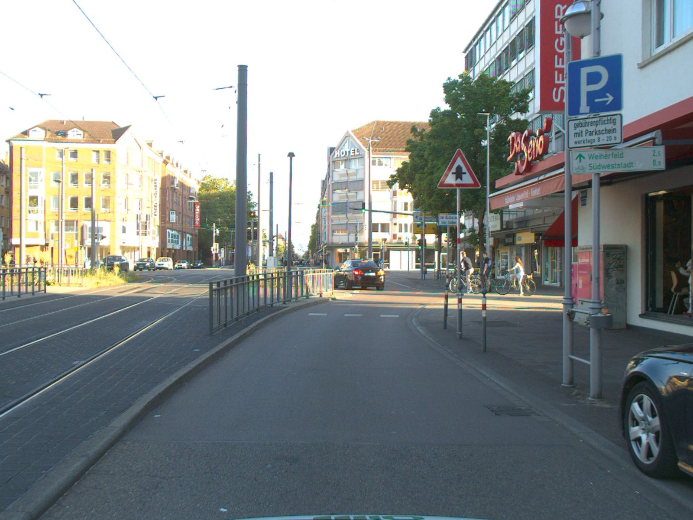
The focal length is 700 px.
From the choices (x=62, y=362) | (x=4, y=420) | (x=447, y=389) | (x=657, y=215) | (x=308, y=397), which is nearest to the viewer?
(x=4, y=420)

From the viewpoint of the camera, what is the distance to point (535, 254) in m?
45.9

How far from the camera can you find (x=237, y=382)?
8.69 metres

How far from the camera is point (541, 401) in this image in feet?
25.0

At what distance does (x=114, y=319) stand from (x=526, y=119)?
35.6 m

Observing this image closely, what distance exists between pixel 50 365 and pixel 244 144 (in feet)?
36.1

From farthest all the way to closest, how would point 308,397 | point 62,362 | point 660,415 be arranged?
1. point 62,362
2. point 308,397
3. point 660,415

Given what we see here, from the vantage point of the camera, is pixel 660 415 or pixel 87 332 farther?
pixel 87 332

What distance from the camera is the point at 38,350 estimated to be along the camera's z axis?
35.5 feet

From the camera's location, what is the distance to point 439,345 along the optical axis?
513 inches

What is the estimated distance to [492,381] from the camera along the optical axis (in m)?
9.11

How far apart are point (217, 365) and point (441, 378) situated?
10.7 ft

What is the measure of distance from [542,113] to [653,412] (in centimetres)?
1293

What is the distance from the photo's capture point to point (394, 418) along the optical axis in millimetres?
6917

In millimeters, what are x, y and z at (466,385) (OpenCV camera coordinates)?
(1492, 1478, 8727)

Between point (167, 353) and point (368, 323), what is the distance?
303 inches

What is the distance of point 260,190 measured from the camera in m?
35.6

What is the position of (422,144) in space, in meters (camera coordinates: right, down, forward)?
(5.10, -7.37, 47.19)

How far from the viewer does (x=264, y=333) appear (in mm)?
14399

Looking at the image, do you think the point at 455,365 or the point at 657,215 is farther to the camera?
the point at 657,215

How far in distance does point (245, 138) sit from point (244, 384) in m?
11.7

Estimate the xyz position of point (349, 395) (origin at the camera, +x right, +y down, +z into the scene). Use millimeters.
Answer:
(32, 1481, 8047)

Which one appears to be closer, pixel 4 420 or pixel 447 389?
pixel 4 420
